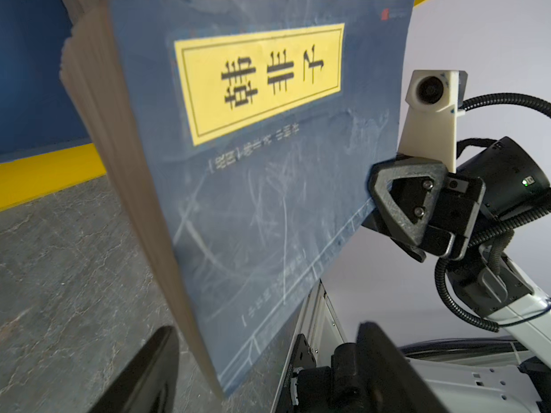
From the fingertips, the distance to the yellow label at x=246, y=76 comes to 7.9cm.
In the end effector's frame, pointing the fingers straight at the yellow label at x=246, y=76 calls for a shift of 0.3cm to the left and 7.0cm up.
